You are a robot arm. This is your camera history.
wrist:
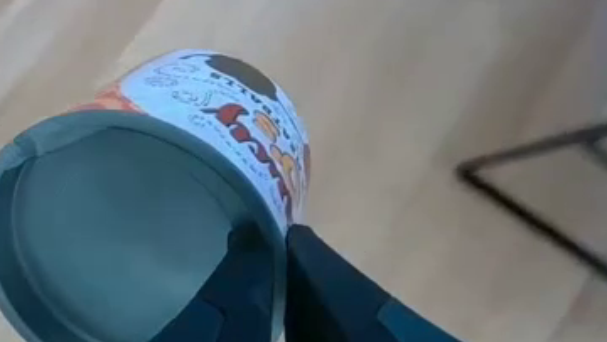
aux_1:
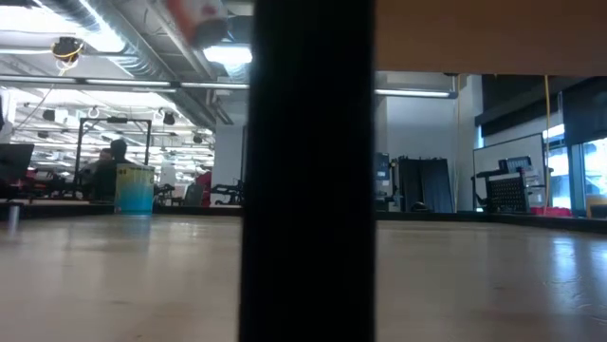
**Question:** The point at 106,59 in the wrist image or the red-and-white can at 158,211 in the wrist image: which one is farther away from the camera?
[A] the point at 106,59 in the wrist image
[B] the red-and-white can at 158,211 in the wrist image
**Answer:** [A]

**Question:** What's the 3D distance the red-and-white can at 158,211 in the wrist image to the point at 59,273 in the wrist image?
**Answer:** 2.8 cm

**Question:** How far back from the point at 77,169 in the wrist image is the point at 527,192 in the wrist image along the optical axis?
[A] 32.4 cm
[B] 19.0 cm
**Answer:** [A]

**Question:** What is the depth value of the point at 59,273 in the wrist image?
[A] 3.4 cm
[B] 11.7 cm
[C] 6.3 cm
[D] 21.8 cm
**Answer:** [B]

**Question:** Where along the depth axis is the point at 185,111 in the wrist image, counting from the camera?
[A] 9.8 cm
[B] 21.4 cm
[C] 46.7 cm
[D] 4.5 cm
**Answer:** [A]

